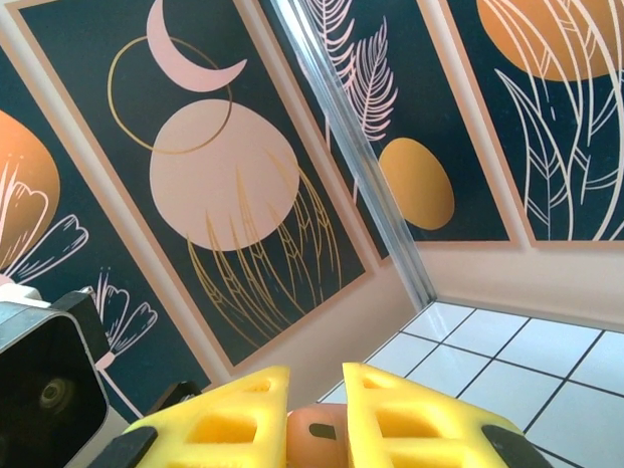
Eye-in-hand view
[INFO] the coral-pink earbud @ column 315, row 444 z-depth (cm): 7.7
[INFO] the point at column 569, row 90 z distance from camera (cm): 44.0
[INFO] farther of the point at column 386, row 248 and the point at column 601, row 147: point at column 386, row 248
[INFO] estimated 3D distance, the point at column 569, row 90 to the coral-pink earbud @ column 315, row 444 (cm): 50.2
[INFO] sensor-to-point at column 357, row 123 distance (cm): 75.1
